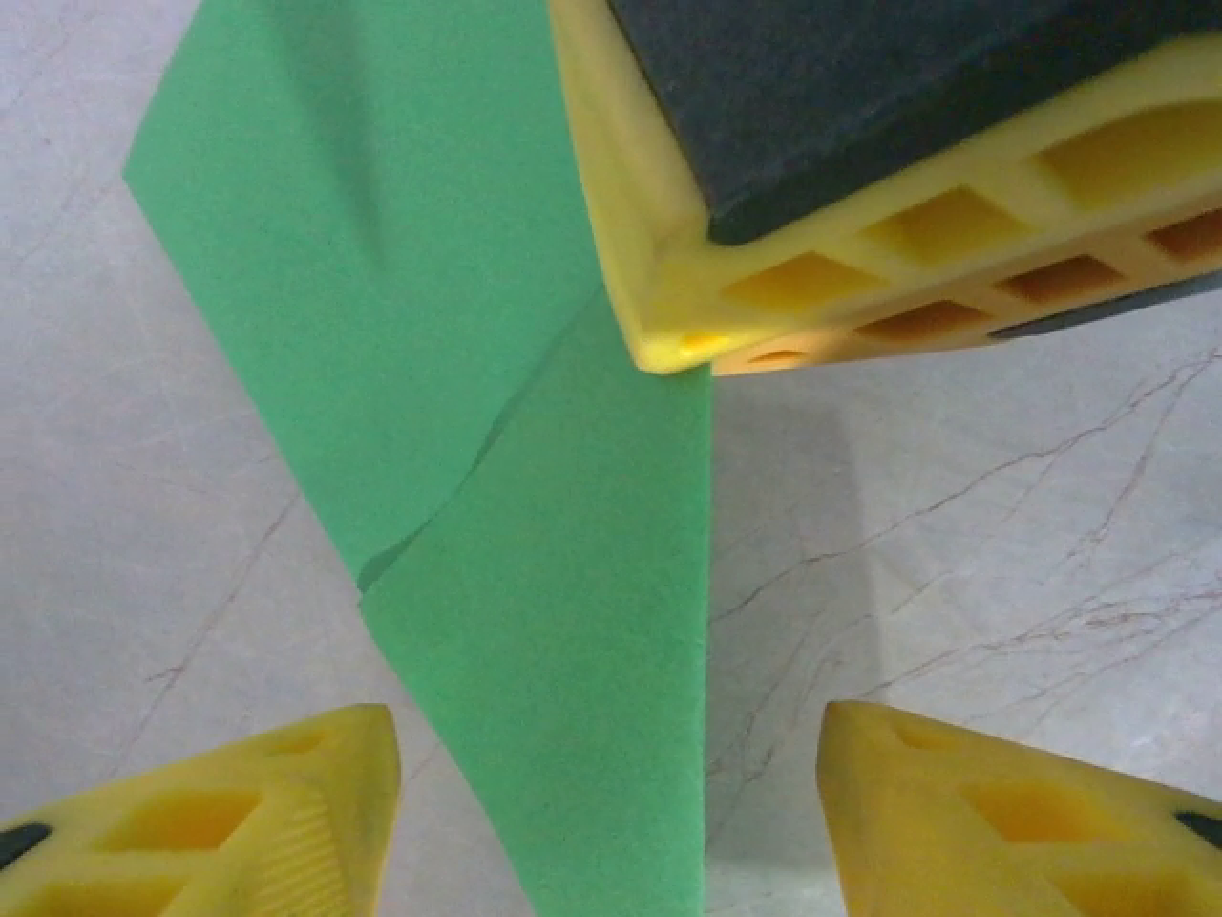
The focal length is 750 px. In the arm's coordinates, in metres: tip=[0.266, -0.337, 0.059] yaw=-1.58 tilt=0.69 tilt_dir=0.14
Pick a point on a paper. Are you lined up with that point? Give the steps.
Paper: pixel (533, 631)
Going straight down, the gripper lands at: (622, 725)
Offset right in the picture ≈ -0.014 m
Offset up in the picture ≈ 0.014 m
Picture right, in the arm's axes = (cos(yaw), sin(yaw)) = (cos(-1.58), sin(-1.58)) = (-0.009, -1.000)
Picture up, in the arm's axes = (-sin(yaw), cos(yaw)) = (1.000, -0.009)
Move = offset right · picture right + offset up · picture up = -0.014 · (-0.009, -1.000) + 0.014 · (1.000, -0.009) = (0.014, 0.014) m
New position = tip + move = (0.266, -0.337) + (0.014, 0.014) = (0.280, -0.323) m
Length of the move = √(0.014² + 0.014²) = 0.01980 m
Lined up (within 0.02 m)? 0.01980 < 0.02, so yes
